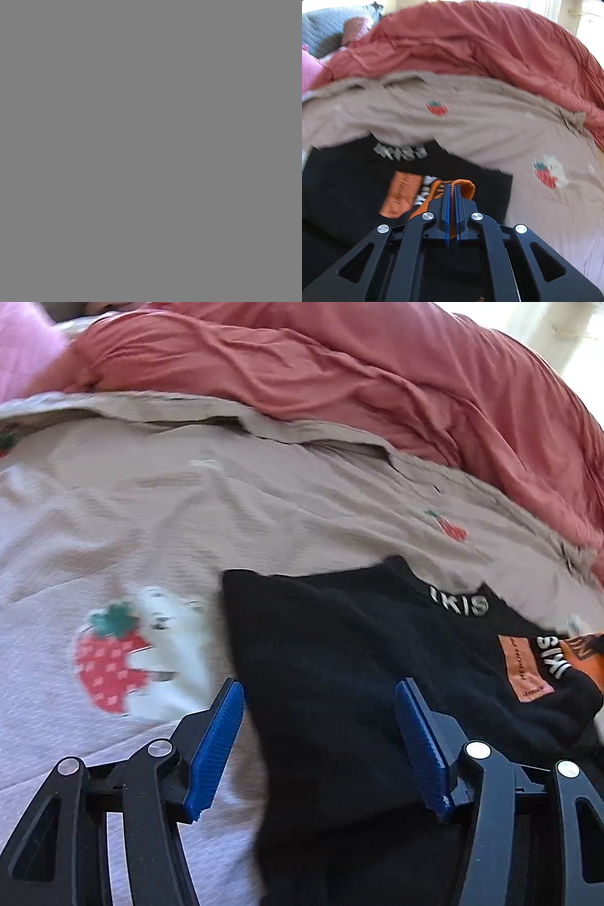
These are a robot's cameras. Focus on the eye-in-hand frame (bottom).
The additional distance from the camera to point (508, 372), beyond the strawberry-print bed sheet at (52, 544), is 27.0 cm.
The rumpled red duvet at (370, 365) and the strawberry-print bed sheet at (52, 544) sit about 52.7 cm from each other.
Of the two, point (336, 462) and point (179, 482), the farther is point (336, 462).
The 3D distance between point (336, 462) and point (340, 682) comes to 33.4 cm.
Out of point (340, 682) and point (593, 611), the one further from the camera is point (593, 611).
